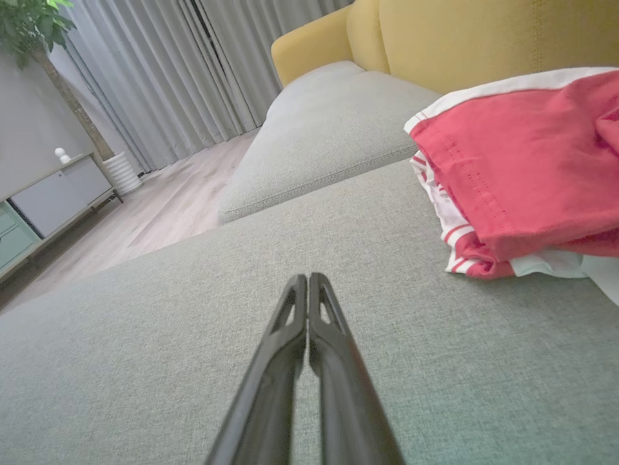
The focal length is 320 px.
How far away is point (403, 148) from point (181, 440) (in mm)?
534

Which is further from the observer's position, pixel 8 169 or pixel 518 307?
pixel 8 169

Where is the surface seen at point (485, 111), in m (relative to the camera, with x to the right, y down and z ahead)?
(0.118, -0.081, 0.220)

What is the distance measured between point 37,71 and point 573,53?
3764mm

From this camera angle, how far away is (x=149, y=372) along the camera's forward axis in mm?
225

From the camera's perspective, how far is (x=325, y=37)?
244.5 centimetres

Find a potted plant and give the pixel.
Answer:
[13, 26]

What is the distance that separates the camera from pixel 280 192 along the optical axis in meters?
0.604

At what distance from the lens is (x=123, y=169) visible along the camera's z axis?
3.074 m

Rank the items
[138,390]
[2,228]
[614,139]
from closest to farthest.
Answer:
[614,139]
[138,390]
[2,228]

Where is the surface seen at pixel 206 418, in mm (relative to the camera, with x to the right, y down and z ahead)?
(-61, 109, 177)

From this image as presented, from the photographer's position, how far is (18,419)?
23.6 centimetres

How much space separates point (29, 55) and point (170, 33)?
1.217 m

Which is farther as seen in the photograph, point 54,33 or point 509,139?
point 54,33

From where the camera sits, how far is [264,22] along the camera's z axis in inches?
124.04

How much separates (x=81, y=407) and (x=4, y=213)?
7.702ft

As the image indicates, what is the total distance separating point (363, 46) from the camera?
5.889ft

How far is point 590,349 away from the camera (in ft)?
0.463
